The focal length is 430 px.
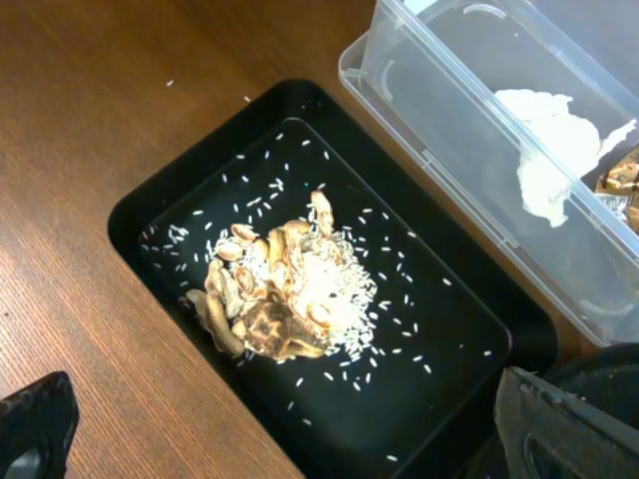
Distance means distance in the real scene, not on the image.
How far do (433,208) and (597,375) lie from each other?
0.175 m

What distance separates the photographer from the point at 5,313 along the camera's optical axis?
29.1 centimetres

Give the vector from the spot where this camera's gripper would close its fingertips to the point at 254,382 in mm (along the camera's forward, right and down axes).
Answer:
(206, -38, 66)

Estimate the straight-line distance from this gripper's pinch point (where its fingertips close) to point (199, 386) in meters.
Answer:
0.226

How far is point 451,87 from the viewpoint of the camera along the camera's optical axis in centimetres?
28.6

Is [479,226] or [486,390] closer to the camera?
[486,390]

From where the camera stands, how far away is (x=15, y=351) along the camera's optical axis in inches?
11.24

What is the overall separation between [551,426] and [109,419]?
11.35 inches

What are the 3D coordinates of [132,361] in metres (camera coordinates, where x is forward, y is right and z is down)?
(0.294, -0.131, 0.086)

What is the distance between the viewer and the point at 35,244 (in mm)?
306

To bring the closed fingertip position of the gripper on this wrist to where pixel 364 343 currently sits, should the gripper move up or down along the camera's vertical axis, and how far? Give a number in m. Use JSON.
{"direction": "down", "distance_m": 0.042}

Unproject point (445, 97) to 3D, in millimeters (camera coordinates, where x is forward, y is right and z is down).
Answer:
(302, 86, -97)

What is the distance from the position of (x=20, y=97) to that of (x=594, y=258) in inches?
17.44

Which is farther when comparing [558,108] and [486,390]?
[558,108]

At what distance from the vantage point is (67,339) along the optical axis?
292 mm

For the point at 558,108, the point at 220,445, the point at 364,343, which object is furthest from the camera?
the point at 558,108

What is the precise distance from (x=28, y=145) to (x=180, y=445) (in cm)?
25.7

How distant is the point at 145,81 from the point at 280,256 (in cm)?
18.9

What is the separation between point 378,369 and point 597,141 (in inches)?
9.58

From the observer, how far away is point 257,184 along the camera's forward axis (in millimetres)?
339

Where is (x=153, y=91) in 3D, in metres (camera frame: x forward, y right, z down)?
(0.353, -0.139, -0.124)

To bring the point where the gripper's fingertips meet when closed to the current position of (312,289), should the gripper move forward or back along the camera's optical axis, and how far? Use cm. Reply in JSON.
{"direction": "forward", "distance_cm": 21.8}

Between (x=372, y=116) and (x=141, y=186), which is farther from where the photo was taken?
(x=372, y=116)

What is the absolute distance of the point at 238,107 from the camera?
0.358 metres

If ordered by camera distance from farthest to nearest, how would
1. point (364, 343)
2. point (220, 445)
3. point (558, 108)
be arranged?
point (558, 108)
point (364, 343)
point (220, 445)

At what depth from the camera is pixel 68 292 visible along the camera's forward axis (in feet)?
0.986

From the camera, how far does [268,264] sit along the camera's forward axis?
31.8 cm
